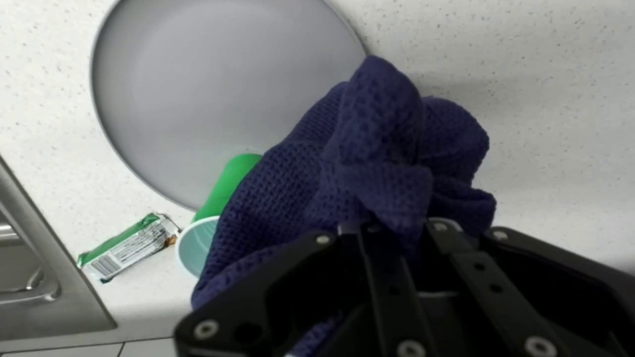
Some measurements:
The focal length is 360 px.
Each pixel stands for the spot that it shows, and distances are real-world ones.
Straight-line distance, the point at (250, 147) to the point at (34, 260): 34.6 centimeters.
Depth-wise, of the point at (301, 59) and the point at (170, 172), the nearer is the point at (301, 59).
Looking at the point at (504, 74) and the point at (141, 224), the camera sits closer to the point at (504, 74).
